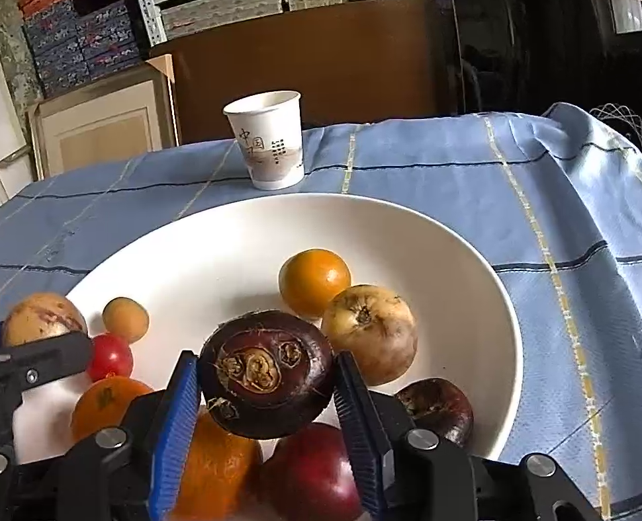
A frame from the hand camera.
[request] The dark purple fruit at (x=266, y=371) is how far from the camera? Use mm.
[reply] Close to 108mm.
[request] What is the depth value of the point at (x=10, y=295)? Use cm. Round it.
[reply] Depth: 30cm.
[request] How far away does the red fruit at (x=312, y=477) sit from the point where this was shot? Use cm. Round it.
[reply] About 12cm.
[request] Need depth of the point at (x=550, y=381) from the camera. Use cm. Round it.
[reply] Estimated at 18cm.
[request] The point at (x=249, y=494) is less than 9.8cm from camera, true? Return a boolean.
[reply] false
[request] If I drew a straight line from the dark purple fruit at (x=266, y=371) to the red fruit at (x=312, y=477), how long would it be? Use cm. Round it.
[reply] About 4cm apart.
